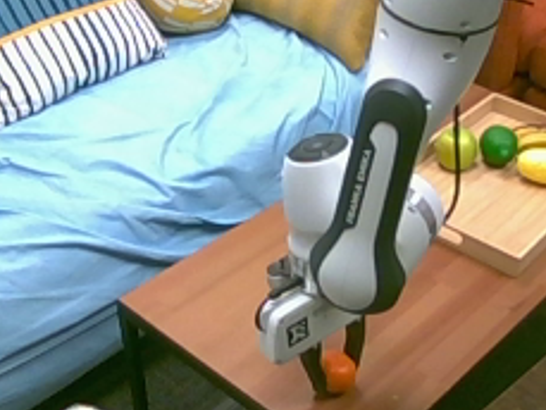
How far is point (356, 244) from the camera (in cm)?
92.3
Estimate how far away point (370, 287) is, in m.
0.931
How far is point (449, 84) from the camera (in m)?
0.860
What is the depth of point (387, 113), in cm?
86.4
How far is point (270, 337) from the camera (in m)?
1.071
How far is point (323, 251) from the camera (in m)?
1.045
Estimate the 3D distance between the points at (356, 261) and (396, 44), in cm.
21.5
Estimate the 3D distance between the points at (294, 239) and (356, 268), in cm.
14.3
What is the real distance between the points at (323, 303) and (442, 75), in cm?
35.8
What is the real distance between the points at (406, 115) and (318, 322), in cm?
34.2
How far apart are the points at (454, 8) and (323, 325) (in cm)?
44.0
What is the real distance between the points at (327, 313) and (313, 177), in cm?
19.7
